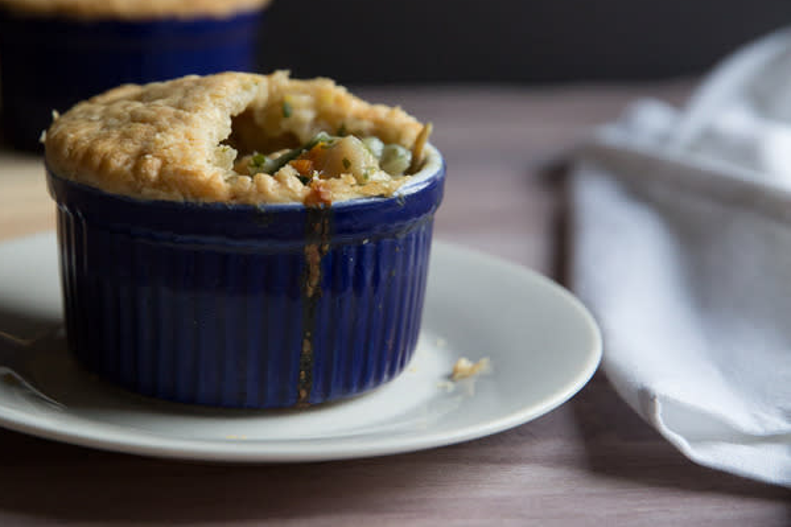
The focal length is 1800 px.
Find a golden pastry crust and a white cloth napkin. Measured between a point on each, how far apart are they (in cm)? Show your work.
Golden pastry crust: at (213, 138), depth ≈ 43.8 cm
White cloth napkin: at (697, 260), depth ≈ 56.4 cm
Gap in the image plane ≈ 15.1 cm
Depth gap = 56.4 - 43.8 = 12.6 cm
Straight-line distance = sqrt(gap in the image plane^2 + depth gap^2) = sqrt(15.1^2 + 12.6^2) = 19.7 cm
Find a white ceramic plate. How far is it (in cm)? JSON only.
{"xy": [44, 392], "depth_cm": 44.5}
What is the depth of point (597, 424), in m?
0.452
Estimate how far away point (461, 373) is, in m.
0.459
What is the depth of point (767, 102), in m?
0.695
